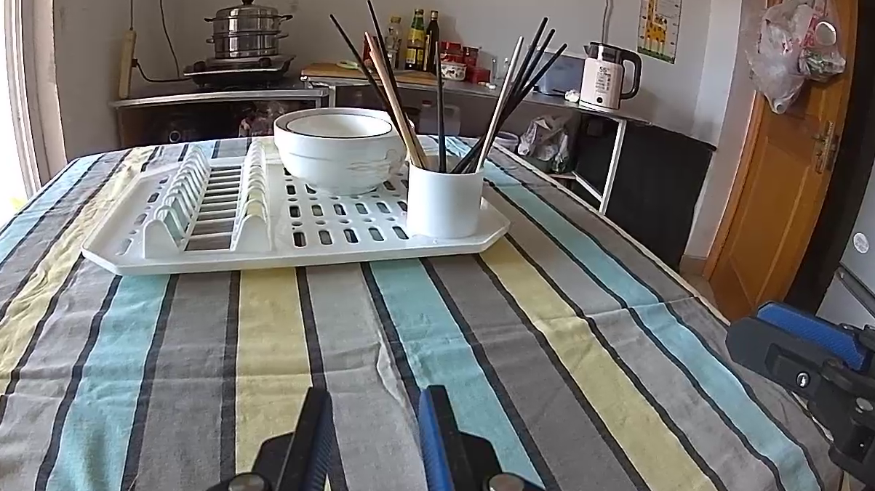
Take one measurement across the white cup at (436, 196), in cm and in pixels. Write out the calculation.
Real size: about 6.5 cm
Opposite edges: (408, 194), (481, 200)
Size in the image = sqrt((481 - 408)^2 + (200 - 194)^2) = 73 px
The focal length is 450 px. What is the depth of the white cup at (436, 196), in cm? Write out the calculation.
Depth = focal length * real size / size in the image = 450 * 6.5 / 73 = 40.1 cm
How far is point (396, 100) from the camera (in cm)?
37.3
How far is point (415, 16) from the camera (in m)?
1.51
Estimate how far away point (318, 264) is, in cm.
34.7
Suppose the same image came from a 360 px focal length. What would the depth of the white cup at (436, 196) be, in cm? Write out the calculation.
Depth = focal length * real size / size in the image = 360 * 6.5 / 73 = 32.1 cm
